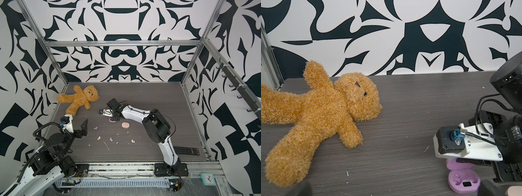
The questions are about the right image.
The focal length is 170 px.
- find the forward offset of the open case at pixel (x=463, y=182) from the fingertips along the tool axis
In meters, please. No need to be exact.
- Something like 0.16 meters.
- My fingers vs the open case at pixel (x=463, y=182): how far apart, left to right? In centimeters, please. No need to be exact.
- 14 centimeters right or so.
